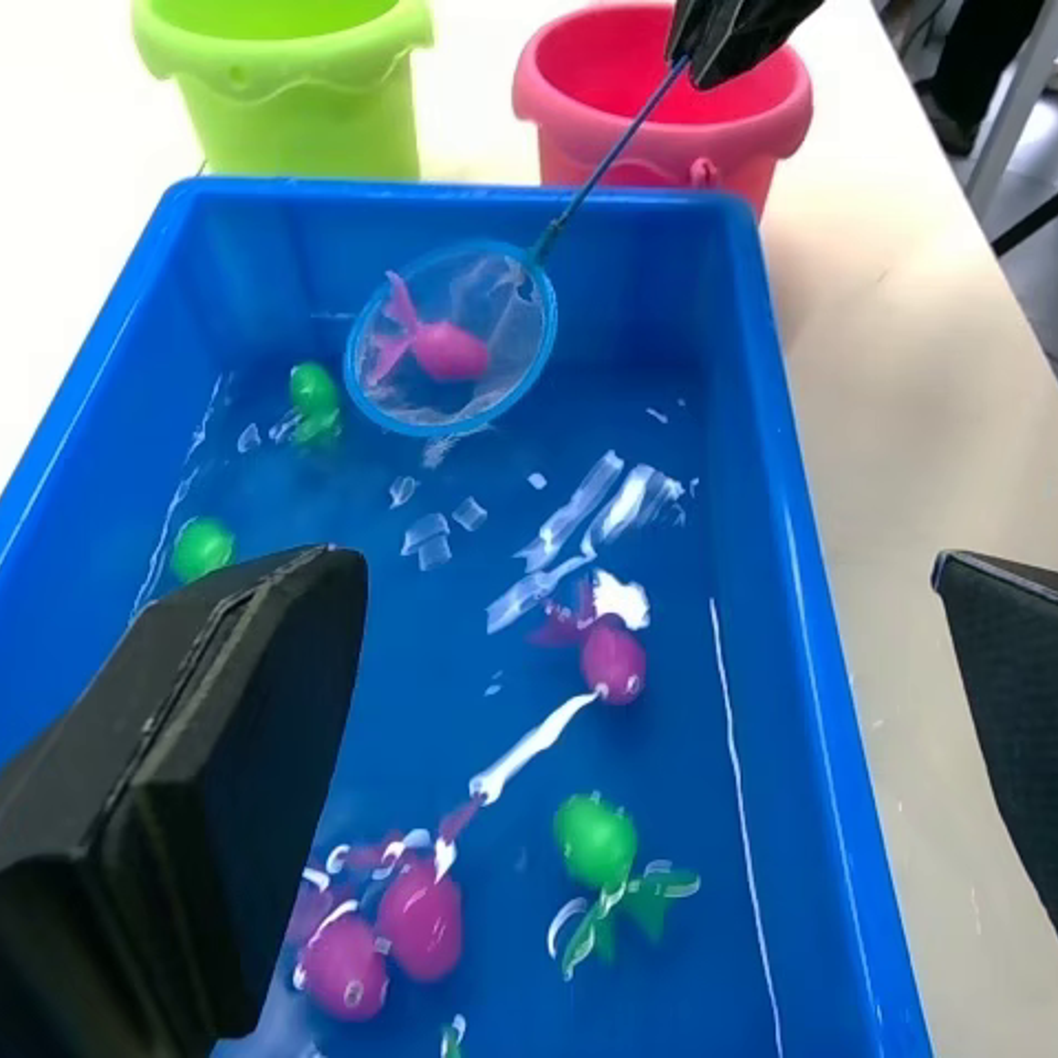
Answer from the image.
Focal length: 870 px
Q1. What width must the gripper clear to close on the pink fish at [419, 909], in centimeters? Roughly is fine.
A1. Approx. 2 centimeters

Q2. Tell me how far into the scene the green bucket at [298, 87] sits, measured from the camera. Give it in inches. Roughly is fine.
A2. Approx. 12 inches

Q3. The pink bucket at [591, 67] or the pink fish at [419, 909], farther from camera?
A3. The pink bucket

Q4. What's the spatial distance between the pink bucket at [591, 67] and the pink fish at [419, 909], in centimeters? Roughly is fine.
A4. Approx. 32 centimeters

